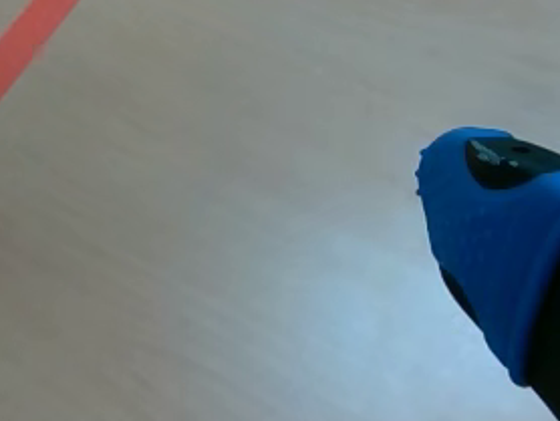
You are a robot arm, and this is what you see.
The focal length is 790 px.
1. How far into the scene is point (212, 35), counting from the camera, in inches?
14.9 in
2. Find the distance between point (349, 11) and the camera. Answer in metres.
0.394 m
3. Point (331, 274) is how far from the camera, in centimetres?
33.4 cm
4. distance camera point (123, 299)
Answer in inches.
12.6 in
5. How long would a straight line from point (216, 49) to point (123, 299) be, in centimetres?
13.0 cm
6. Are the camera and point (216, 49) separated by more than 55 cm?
nope
